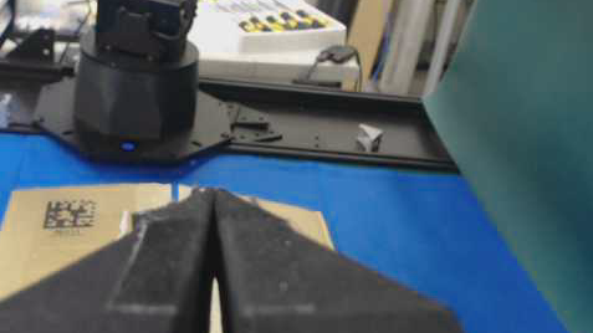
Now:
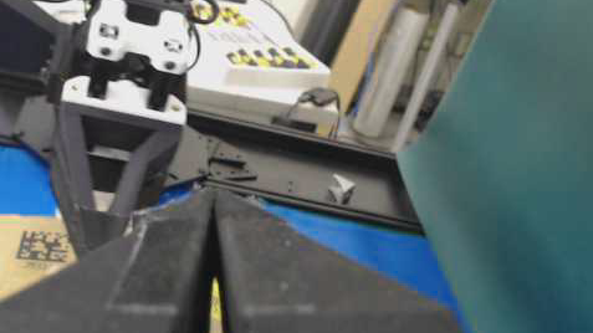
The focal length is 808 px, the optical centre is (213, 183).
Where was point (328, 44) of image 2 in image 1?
[344, 4]
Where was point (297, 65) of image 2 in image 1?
[312, 25]
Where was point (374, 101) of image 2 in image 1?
[398, 58]
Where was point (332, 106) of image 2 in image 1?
[352, 62]
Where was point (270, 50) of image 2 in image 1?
[282, 14]
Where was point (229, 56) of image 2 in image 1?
[242, 25]
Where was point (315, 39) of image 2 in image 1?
[330, 2]
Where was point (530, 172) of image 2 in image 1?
[558, 91]
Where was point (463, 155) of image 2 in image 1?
[488, 87]
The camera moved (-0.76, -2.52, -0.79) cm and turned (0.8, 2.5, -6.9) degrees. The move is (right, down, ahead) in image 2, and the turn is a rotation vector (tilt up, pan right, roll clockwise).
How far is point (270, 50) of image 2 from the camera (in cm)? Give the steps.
Same point in image 1: (282, 14)
Lens distortion: small
With the camera's turn undone = (282, 14) rotated by (-0.8, -2.5, 6.9) degrees = (266, 34)
Shift in y = 34 - 50 = -16 px
Pixels from centre = 34 - 183 = -149 px
Depth = (focal length × move down - pixels from centre × move ahead) / shift = (808 × (-2.52) - (-149) × (-0.79)) / (-16) = (-2036.16 - 117.71) / (-16) = -2153.87 / (-16) = 134.6 cm
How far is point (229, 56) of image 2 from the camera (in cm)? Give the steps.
Same point in image 1: (242, 25)
Lens distortion: small
With the camera's turn undone = (242, 25) rotated by (-0.8, -2.5, 6.9) degrees = (225, 39)
Shift in y = 39 - 56 = -17 px
Pixels from centre = 39 - 183 = -144 px
Depth = (focal length × move down - pixels from centre × move ahead) / shift = (808 × (-2.52) - (-144) × (-0.79)) / (-17) = (-2036.16 - 113.76) / (-17) = -2149.92 / (-17) = 126.5 cm
